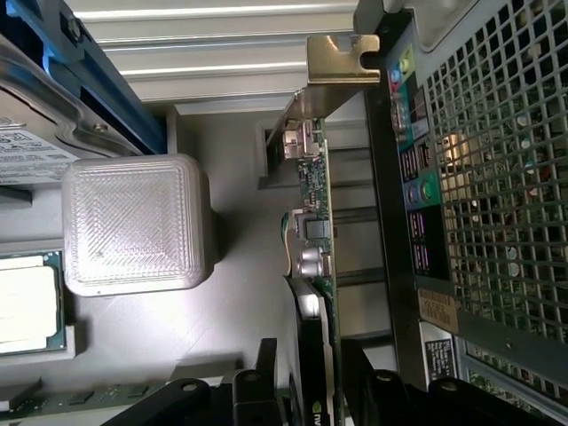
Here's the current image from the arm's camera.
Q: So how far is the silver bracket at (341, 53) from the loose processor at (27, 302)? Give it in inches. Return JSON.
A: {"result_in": 7.8}
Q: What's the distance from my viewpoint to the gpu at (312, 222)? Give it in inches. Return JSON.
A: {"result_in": 5.4}
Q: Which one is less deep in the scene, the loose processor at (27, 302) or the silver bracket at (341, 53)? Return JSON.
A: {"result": "silver bracket"}
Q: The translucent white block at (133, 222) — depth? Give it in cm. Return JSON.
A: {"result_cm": 7.0}
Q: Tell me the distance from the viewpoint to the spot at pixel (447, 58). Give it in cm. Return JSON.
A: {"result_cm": 15.0}
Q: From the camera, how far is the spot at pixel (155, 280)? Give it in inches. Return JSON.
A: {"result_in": 2.8}
